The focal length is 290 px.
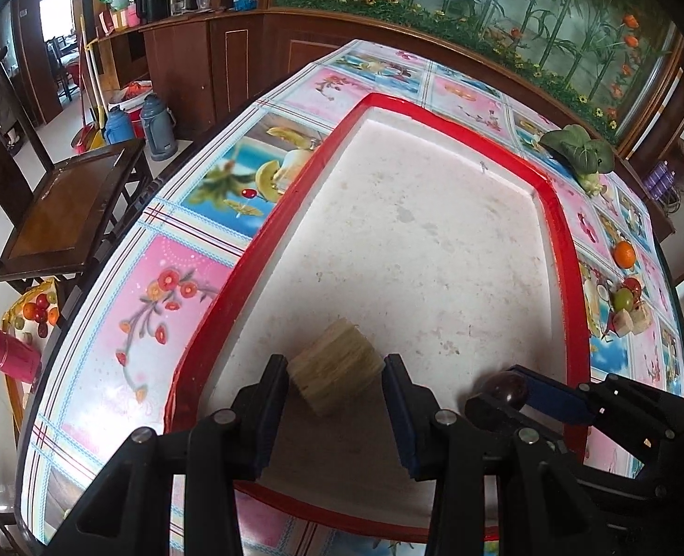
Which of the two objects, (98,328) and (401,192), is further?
(401,192)

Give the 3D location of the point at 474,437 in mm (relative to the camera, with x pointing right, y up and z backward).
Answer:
(37, -43, -64)

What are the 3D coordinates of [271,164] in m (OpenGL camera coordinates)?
(-0.049, 0.080, -0.186)

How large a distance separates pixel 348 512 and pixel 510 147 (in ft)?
1.331

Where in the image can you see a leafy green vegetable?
(581, 150)

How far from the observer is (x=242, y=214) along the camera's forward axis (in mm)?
161

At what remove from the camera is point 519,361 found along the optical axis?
0.146 m

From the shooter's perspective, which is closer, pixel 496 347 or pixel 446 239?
pixel 496 347

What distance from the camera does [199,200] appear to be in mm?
155

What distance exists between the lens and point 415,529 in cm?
8.4

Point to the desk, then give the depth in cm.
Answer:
(170, 288), 12.8 cm

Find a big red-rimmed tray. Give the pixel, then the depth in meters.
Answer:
(566,266), 0.173 meters

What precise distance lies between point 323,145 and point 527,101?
1.241m

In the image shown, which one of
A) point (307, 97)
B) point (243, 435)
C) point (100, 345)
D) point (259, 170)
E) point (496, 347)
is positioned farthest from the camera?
point (307, 97)

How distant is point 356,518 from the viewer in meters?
0.084

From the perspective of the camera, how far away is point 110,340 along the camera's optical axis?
0.347ft

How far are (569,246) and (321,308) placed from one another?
0.200 m

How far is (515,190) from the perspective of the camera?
239 millimetres

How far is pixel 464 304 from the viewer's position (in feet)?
0.519

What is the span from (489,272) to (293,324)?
0.432 feet
